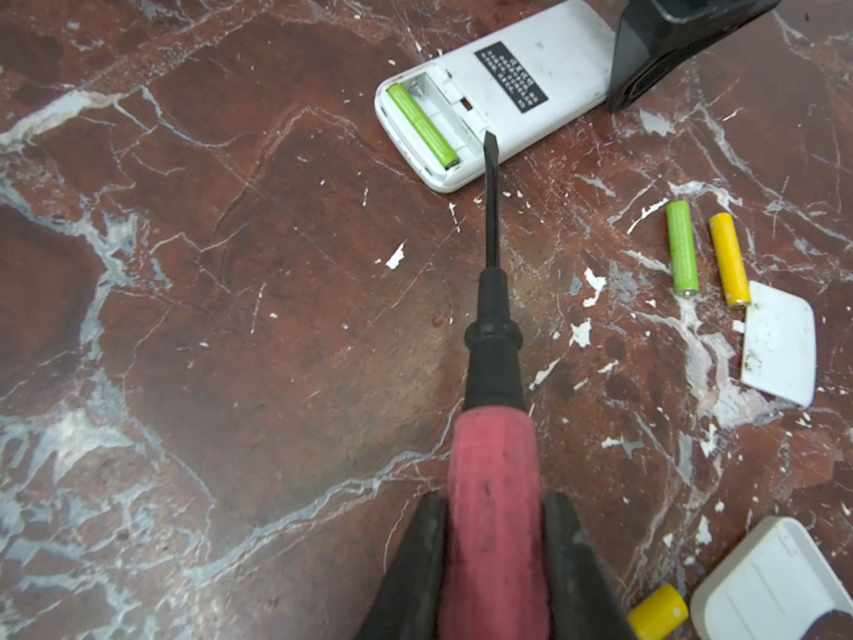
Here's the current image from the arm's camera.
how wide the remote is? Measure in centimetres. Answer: 5.3 cm
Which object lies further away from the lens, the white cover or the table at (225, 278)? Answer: the white cover
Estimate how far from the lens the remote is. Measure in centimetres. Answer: 20.0 cm
